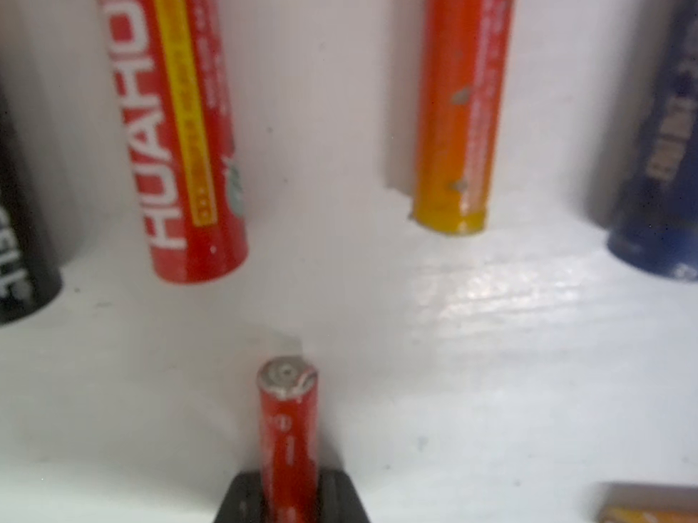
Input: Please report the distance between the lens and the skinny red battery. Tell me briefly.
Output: Somewhere near 3.2 in.
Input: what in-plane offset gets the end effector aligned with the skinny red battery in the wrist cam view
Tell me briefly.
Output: Translate 0.1 in to the left and 0.8 in up.
